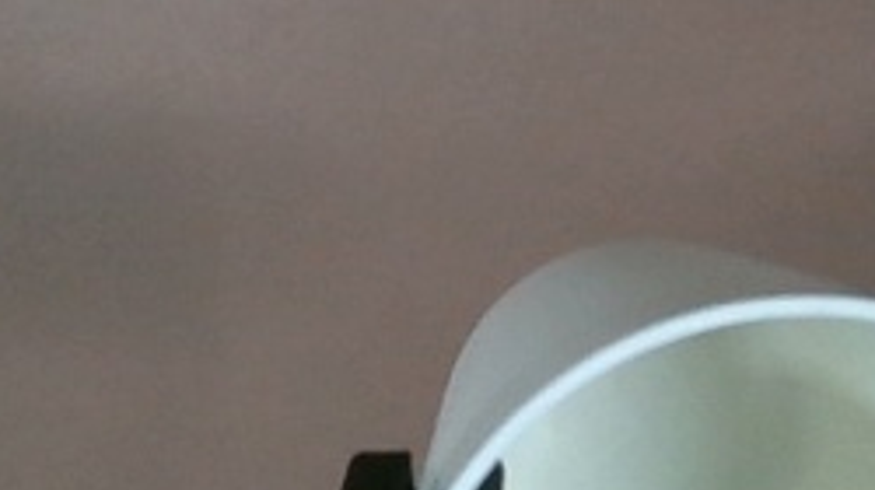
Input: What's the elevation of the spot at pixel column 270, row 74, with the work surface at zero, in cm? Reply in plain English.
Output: Its height is 0.0 cm.
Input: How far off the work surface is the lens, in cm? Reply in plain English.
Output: It's 42.2 cm up.
